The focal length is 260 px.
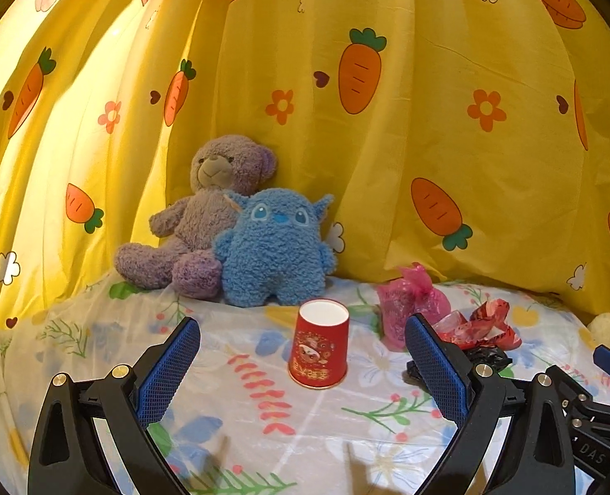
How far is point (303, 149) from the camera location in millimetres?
442

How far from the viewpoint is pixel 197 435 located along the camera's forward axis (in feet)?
0.56

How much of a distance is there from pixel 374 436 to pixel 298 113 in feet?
1.64

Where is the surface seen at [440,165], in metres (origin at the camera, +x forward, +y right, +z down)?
(0.409, 0.253, -0.153)

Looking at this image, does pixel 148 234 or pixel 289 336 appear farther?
pixel 148 234

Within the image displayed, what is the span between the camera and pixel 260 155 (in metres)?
0.52

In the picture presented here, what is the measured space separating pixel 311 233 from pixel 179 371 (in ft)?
1.12

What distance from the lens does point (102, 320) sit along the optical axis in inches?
11.04

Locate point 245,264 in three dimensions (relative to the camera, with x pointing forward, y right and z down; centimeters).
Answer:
(37.3, -9.0, 2.5)

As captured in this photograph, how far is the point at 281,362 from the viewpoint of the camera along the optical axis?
0.28 meters

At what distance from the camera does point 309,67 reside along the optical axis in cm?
36.4

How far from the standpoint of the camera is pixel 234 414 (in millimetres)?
203

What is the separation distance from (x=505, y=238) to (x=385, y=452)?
0.41 metres

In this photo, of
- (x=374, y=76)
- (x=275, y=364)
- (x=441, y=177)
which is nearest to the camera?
(x=275, y=364)

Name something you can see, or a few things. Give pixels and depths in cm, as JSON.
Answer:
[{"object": "floral tablecloth", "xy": [230, 420], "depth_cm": 19.5}, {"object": "blue plush toy", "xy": [275, 250], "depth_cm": 37.8}, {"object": "purple teddy bear", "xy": [206, 208], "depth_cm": 48.4}, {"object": "red paper cup", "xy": [319, 344], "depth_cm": 23.4}, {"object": "pink plastic bag", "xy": [409, 304], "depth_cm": 30.1}]

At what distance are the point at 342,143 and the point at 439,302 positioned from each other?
315 mm

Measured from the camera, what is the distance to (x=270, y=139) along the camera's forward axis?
0.54 m

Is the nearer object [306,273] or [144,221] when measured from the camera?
[306,273]
